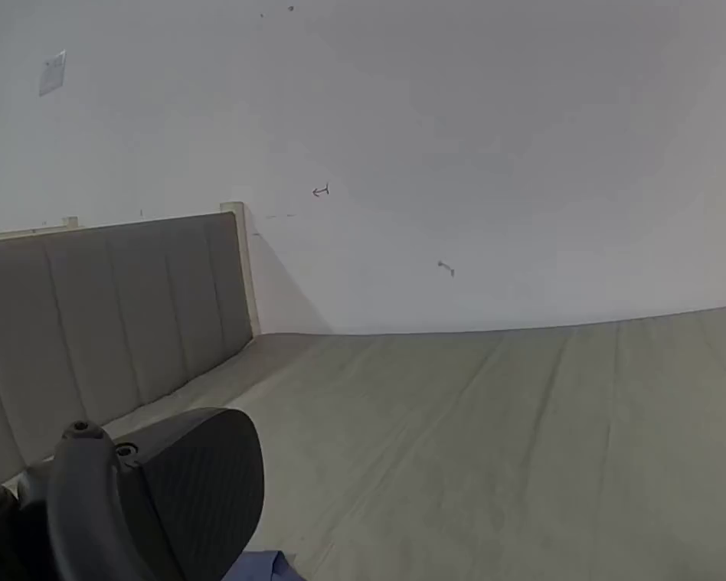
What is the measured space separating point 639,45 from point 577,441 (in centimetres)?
96.4

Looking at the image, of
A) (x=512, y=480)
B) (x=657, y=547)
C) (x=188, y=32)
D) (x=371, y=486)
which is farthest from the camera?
(x=188, y=32)

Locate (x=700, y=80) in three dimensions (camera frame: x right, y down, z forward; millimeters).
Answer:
(838, -524, 774)

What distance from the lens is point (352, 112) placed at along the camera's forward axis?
1113 mm

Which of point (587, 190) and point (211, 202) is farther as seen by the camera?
point (211, 202)

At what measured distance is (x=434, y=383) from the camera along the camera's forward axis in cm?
83.3

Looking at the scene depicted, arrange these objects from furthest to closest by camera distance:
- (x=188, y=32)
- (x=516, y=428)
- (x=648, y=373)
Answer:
1. (x=188, y=32)
2. (x=648, y=373)
3. (x=516, y=428)

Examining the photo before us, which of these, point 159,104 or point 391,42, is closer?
point 391,42

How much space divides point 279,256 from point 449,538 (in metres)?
0.980

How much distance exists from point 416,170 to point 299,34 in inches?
21.20

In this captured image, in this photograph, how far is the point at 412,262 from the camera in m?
1.151

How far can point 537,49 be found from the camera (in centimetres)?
90.9

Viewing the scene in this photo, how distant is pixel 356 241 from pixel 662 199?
0.824 meters

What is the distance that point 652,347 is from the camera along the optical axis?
2.543 ft

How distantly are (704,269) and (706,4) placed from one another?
75.0 centimetres

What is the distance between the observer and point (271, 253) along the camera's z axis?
4.230 feet

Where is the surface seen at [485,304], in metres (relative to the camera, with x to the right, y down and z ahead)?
(0.316, 0.040, 1.110)

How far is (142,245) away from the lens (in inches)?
35.14

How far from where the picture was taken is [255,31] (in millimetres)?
1162

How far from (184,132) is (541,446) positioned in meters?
1.331

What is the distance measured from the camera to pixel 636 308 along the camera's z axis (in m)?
0.979

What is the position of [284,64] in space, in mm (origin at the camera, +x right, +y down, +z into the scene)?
(-262, -625, 1151)
